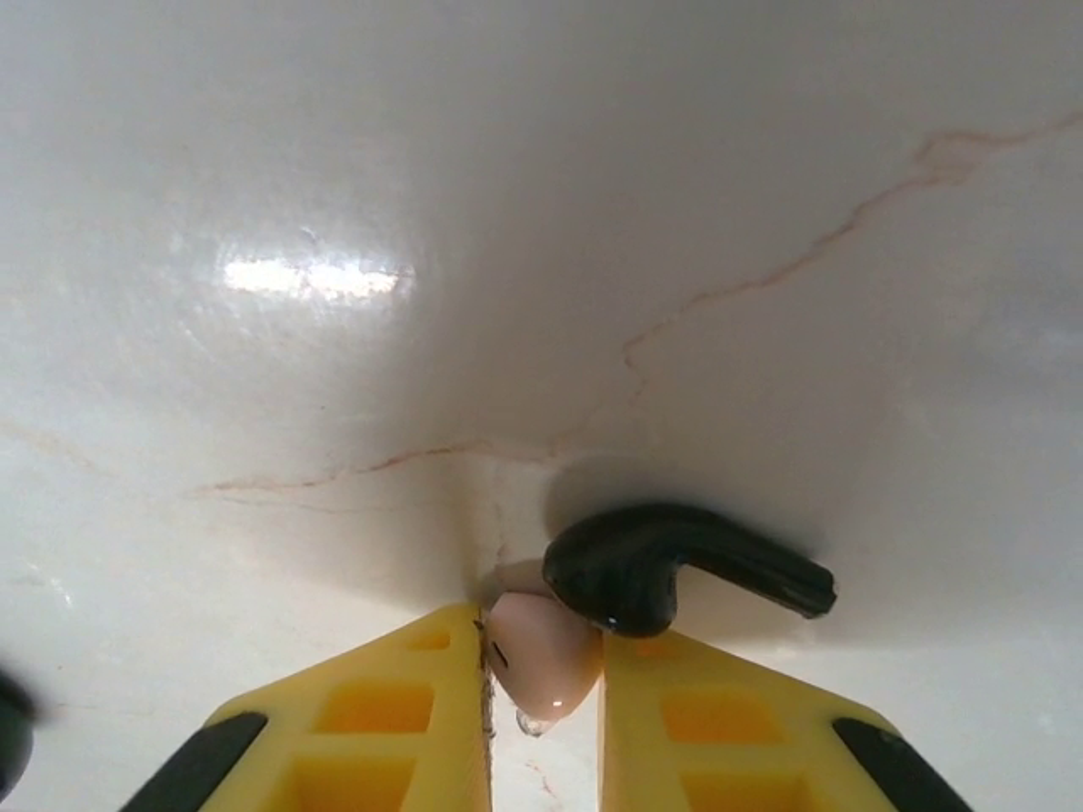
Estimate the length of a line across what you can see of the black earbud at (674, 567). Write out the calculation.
True size: about 2.8 cm
Edges: (547, 582), (795, 553)
Size in pixels = sqrt((795 - 547)^2 + (582 - 553)^2) = 250 px
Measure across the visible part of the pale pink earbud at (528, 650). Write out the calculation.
True size: about 1.6 cm
Edges: (486, 622), (589, 690)
Size in pixels = sqrt((589 - 486)^2 + (690 - 622)^2) = 123 px
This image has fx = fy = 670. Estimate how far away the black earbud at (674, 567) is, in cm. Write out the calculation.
Depth = focal length * true size / size in pixels = 670 * 2.8 / 250 = 7.5 cm
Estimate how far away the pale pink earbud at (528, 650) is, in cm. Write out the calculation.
Depth = focal length * true size / size in pixels = 670 * 1.6 / 123 = 8.7 cm
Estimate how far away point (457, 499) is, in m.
0.079
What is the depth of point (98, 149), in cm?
5.5
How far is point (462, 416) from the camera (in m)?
0.070
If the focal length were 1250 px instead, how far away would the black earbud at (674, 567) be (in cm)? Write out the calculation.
Depth = focal length * true size / size in pixels = 1250 * 2.8 / 250 = 14.0 cm
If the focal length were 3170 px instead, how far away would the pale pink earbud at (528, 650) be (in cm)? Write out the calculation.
Depth = focal length * true size / size in pixels = 3170 * 1.6 / 123 = 41.2 cm
